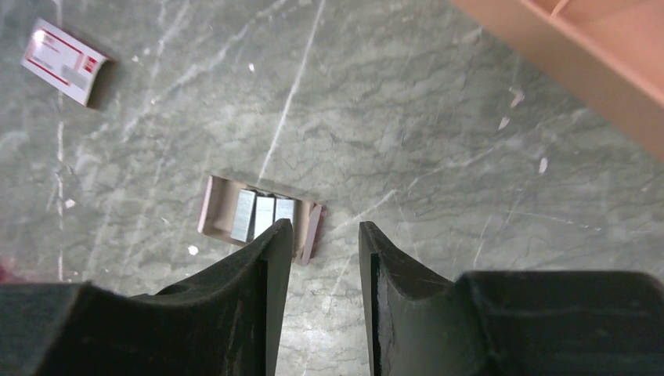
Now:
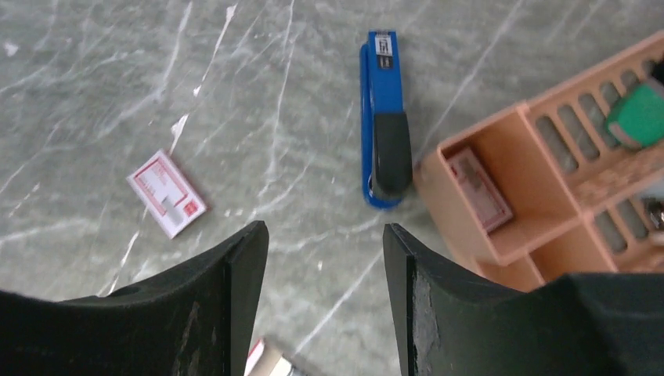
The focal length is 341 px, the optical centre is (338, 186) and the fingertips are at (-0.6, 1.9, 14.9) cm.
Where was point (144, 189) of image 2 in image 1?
[42, 67]
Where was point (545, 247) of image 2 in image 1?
out of view
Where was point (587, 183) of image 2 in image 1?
out of view
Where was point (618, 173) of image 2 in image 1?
out of view
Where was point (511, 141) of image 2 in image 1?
out of view
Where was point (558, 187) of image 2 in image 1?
out of view
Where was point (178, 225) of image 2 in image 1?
[86, 88]
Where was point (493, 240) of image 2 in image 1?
out of view
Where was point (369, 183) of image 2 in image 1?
out of view
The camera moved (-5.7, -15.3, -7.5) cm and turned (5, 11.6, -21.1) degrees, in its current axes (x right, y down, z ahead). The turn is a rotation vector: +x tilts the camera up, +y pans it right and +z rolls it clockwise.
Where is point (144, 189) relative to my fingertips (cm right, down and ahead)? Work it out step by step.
In image 1: (42, 67)
Lens distortion: small
With the camera's turn undone = (42, 67) rotated by (-5, -11.6, 21.1) degrees = (-11, -49)
Disparity in y = -49 - 189 = -238 px
Pixels from centre = -49 - 186 = -235 px
Depth = (focal length * move down - pixels from centre * move ahead) / disparity = (341 * (-15.3) - (-235) * (-7.5)) / (-238) = (-5217.3 - 1762.5) / (-238) = -6979.8 / (-238) = 29.3 cm
Right of the camera = (x - centre x) * depth / focal length = (144 - 338) * 29.3 / 341 = -16.7 cm
Down from the camera = (y - centre y) * depth / focal length = (189 - 186) * 29.3 / 341 = 0.3 cm
Offset = (right, down, depth) - fingertips = (-16.7, 0.3, 29.3) - (-0.6, 1.9, 14.9) = (-16.1, -1.6, 14.4) cm
Between the fingers? no
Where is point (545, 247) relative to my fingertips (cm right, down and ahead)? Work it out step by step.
In image 1: out of view, so can't triangulate
Depth by eye ~ 26.3 cm
Right of the camera ~ 16.2 cm
Down from the camera ~ 4.8 cm
Offset = (right, down, depth) - fingertips = (16.2, 4.8, 26.3) - (-0.6, 1.9, 14.9) = (16.8, 2.9, 11.4) cm
Between the fingers? no
